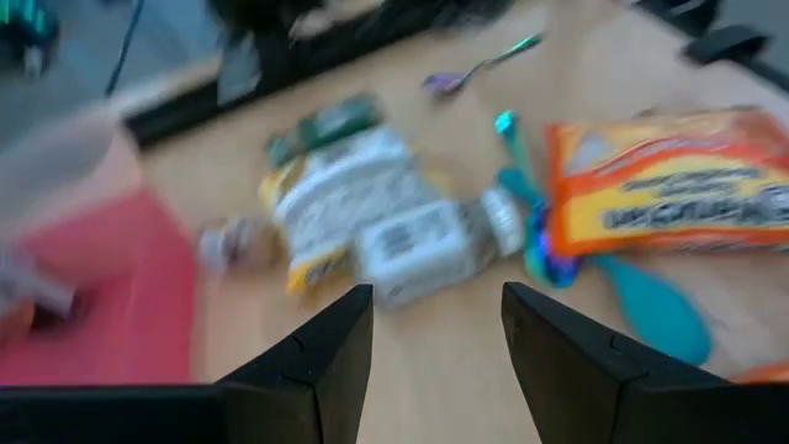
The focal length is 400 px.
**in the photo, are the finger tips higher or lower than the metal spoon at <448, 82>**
lower

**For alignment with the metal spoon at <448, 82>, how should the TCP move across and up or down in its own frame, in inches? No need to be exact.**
2 in to the right, 2 in up

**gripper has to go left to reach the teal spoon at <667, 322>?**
no

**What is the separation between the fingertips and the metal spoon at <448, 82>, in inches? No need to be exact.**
approx. 13 in

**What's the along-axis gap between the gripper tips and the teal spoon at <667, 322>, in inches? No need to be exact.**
approx. 3 in

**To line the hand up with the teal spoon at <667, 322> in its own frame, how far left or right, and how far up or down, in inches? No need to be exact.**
5 in to the right, 3 in down

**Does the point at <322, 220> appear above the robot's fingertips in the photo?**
yes

